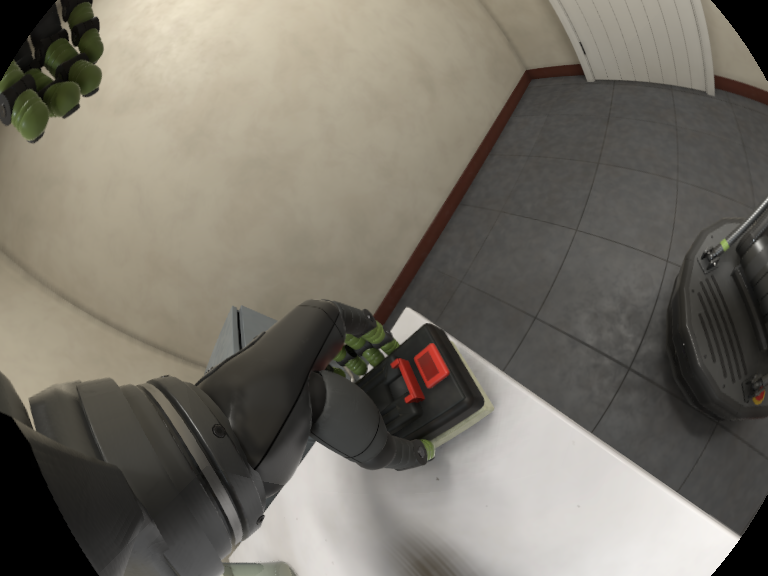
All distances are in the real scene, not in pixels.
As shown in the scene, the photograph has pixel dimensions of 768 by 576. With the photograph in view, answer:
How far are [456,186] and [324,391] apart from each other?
4.692 feet

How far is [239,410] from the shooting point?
2.40 inches

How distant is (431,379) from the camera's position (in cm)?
15.4

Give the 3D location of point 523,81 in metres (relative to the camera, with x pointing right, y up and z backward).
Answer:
(1.016, 1.504, -1.302)

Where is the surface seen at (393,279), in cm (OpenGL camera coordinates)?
(4.9, 4.3, -134.3)

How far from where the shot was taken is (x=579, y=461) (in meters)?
0.107

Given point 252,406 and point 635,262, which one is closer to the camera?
point 252,406

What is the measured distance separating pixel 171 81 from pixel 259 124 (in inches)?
16.91

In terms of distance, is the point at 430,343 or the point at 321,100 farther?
the point at 321,100

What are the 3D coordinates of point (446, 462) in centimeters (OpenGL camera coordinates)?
(4.9, -13.7, -17.1)

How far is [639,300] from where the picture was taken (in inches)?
22.43

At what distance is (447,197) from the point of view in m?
1.331

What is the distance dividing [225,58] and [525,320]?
1512mm

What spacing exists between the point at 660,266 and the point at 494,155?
110.4 centimetres

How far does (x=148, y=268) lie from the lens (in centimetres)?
72.5

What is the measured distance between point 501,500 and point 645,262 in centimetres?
96.8

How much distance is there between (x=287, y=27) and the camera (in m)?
0.630

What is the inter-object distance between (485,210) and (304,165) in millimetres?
883

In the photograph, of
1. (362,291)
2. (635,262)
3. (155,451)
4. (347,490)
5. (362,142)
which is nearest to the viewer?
(155,451)

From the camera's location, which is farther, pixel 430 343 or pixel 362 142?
pixel 362 142

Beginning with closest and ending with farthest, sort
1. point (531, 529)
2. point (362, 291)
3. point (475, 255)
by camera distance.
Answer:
point (531, 529)
point (475, 255)
point (362, 291)

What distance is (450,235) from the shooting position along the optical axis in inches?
52.34

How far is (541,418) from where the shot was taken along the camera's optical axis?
140 millimetres
